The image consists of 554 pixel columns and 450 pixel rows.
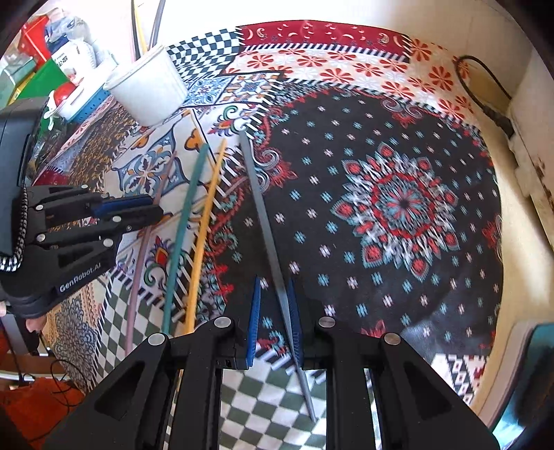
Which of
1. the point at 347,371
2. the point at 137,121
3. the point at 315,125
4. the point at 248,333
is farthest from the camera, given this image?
the point at 137,121

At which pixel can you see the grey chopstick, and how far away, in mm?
(263, 215), 154 mm

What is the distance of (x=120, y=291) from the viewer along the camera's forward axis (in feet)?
0.522

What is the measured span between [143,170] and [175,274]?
0.132 m

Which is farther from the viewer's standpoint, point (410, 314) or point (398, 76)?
point (398, 76)

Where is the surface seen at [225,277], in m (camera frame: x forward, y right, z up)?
(0.145, -0.032, -0.034)

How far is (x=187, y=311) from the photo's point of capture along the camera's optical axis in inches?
5.37

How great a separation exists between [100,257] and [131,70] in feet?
0.653

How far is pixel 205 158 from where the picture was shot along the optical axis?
18.4cm

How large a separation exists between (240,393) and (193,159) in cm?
20.3

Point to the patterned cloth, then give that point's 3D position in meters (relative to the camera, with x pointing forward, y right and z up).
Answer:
[398,208], at (0.135, 0.093, 0.015)

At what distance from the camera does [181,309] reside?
0.468 ft

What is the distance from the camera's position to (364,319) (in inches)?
4.60

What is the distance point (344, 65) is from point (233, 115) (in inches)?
6.18

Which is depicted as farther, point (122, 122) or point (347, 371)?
point (122, 122)

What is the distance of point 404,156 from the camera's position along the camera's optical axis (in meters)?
0.147

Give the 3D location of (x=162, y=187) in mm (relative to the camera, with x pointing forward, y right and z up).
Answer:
(186, -105, 40)

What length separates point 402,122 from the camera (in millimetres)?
158

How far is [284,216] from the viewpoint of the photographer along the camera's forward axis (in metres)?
0.151
